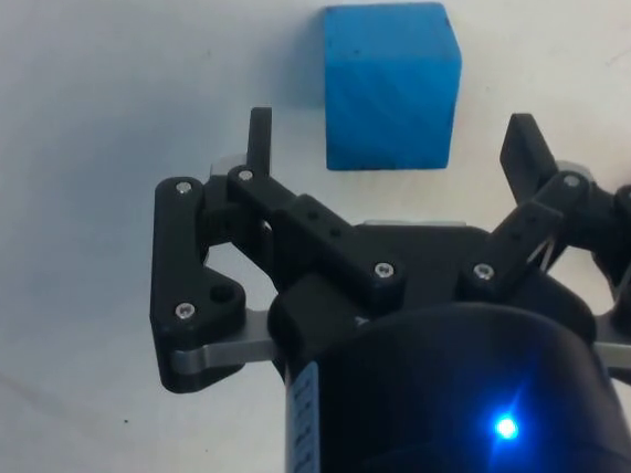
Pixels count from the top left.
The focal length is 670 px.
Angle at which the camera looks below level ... 48 deg
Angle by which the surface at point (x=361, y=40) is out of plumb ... 2 deg
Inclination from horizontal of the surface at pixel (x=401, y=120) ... 1 deg
